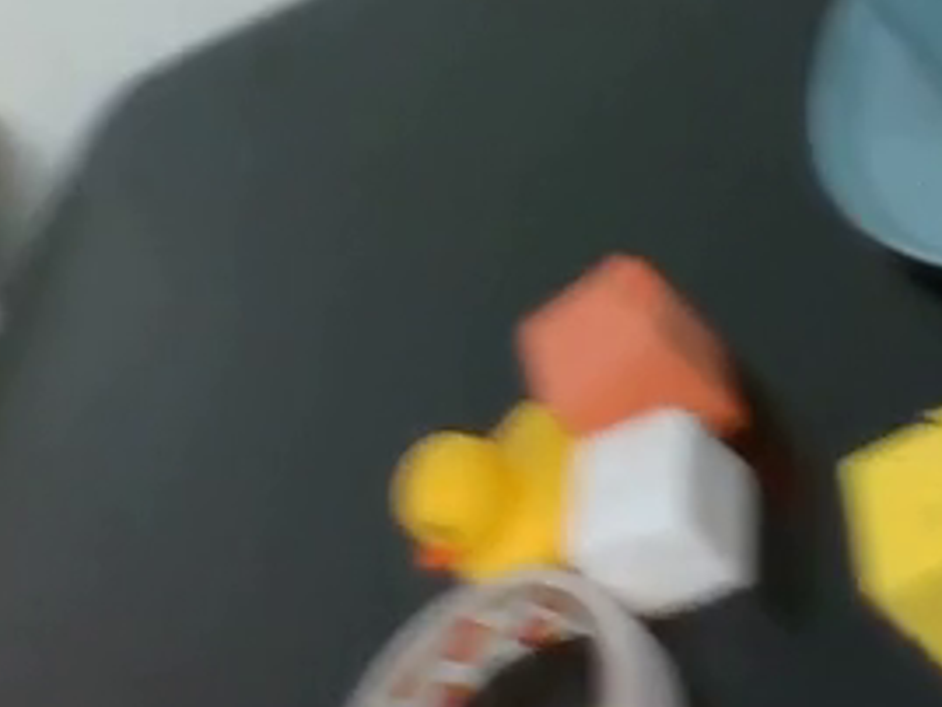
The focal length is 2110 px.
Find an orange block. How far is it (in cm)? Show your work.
Position in the image: (628, 344)
Edges: (516, 346), (726, 346)
Size in the image = 726 - 516 = 210 px
True size ≈ 5.2 cm
Depth = focal length · true size / size in the image = 2110 · 5.2 / 210 = 52.2 cm
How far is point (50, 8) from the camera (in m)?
0.953
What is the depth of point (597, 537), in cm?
47.7
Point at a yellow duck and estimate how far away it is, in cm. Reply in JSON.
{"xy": [463, 488], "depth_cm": 52.5}
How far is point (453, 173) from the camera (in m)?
0.684
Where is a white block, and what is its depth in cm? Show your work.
Position in the image: (663, 512)
Edges: (660, 411), (660, 614)
Size in the image = 614 - 411 = 203 px
True size ≈ 4.6 cm
Depth = focal length · true size / size in the image = 2110 · 4.6 / 203 = 47.8 cm
